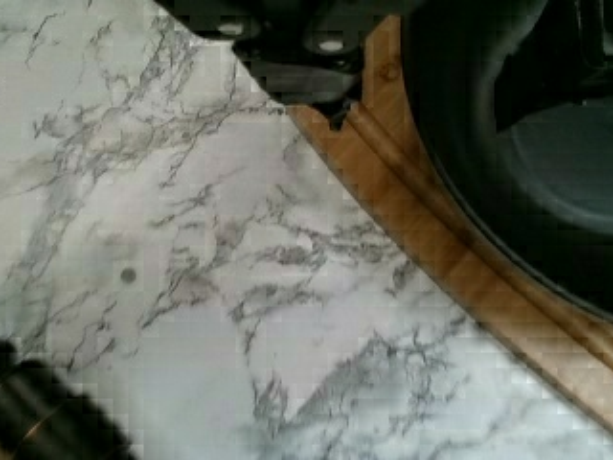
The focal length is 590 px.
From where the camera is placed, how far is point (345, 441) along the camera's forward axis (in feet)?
0.751

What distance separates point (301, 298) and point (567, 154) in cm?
11.6

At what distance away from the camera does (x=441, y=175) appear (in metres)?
0.163

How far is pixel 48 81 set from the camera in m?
0.271

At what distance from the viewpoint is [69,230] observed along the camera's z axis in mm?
256

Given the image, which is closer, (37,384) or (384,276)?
(37,384)

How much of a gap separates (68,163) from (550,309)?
0.208m

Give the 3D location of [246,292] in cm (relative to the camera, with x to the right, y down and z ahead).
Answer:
(-2.5, 2.6, 24.3)

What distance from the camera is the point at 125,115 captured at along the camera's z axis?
0.865 ft

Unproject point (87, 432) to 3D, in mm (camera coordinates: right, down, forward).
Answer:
(-58, 53, 158)

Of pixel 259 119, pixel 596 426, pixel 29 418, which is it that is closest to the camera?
pixel 29 418

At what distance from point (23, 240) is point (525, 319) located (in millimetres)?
208

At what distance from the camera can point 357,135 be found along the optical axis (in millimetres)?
231

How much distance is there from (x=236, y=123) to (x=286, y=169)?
31 mm

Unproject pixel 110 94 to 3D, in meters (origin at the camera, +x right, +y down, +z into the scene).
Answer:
(-0.088, -0.061, 0.266)

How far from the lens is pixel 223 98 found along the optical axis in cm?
26.0

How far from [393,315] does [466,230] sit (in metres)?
0.045

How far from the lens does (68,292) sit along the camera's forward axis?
252 millimetres

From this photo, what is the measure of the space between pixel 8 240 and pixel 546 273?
21.8 cm

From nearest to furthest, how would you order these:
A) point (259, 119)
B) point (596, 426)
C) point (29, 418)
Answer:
point (29, 418)
point (596, 426)
point (259, 119)

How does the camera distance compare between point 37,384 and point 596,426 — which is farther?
point 596,426

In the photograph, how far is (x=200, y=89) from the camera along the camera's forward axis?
262mm

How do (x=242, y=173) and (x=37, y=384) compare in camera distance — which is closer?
(x=37, y=384)
